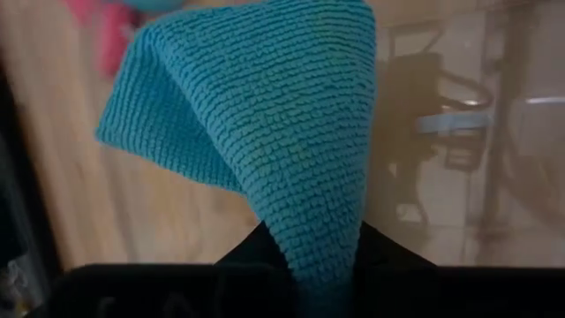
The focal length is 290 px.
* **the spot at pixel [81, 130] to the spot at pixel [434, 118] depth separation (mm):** 94
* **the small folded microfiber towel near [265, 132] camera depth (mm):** 73
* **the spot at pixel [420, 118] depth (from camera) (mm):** 155
